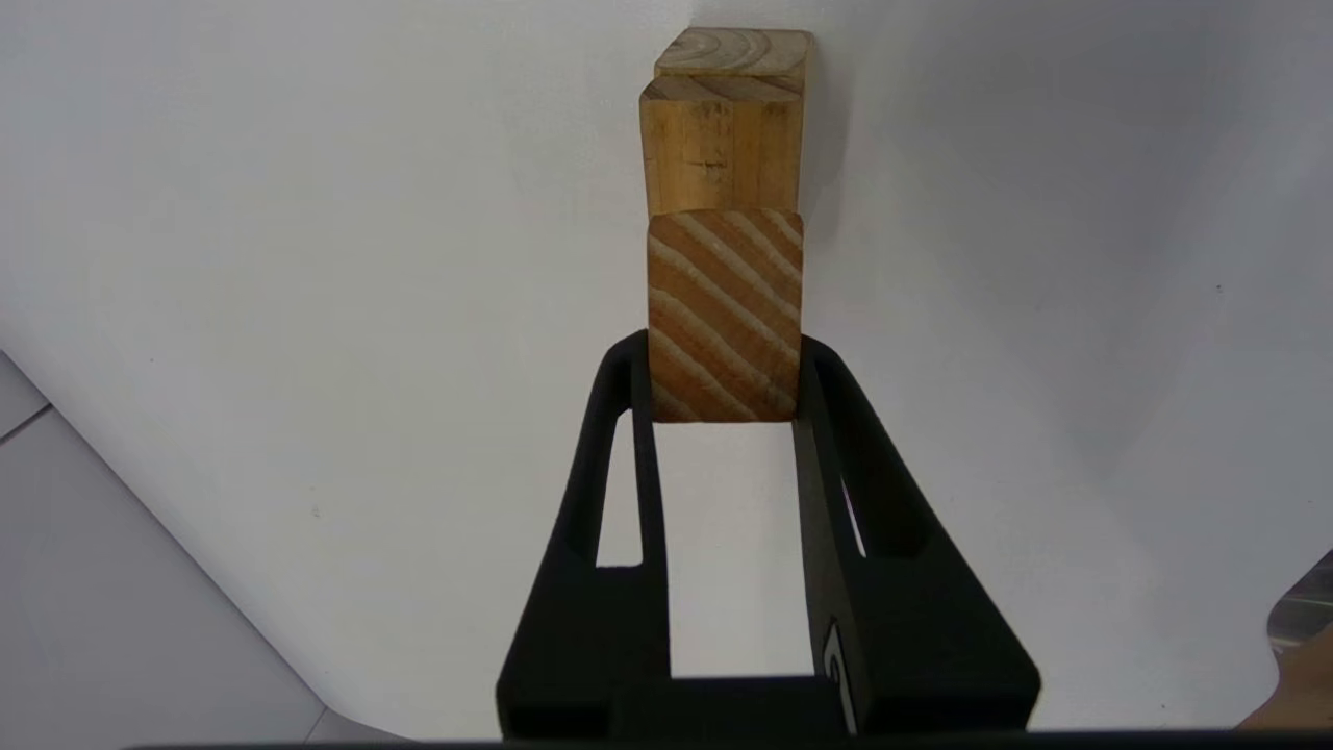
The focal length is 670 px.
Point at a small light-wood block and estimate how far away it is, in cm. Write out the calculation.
Pixel: (724, 253)
Edge pixels: (725, 210), (725, 421)
Size in pixels = 421 − 210 = 211 px
Real size ≈ 3.4 cm
Depth = focal length × real size / size in pixels = 670 × 3.4 / 211 = 10.8 cm
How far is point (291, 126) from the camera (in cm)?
20.3
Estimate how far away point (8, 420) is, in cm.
36.2
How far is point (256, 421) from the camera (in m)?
0.327
